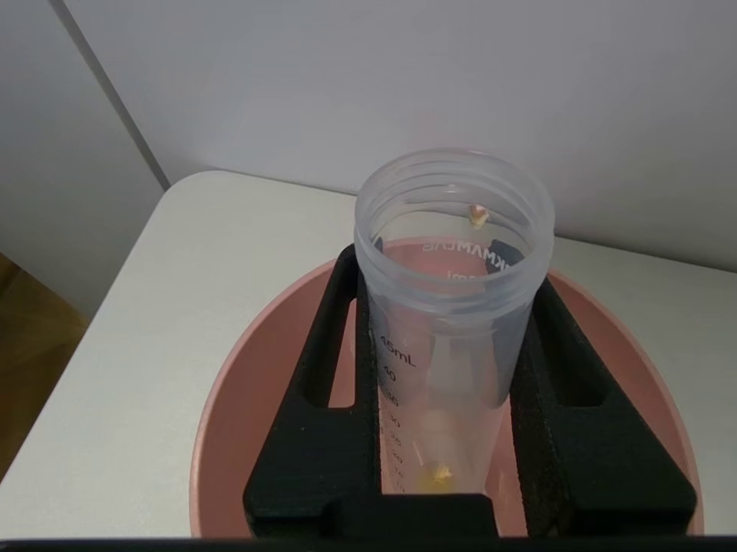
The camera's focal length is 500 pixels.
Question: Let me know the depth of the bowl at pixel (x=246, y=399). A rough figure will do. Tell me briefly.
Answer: Estimated at 17 cm.

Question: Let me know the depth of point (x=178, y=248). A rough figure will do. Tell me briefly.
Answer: Estimated at 27 cm.

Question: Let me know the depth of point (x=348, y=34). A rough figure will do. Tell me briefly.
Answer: Estimated at 19 cm.

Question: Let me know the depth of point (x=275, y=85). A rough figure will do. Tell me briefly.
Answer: Estimated at 22 cm.

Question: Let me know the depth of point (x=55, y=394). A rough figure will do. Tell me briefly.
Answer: Estimated at 24 cm.

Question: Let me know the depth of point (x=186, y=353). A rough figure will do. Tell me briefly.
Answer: Estimated at 24 cm.

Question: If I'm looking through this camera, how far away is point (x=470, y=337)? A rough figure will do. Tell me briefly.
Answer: Roughly 9 cm.

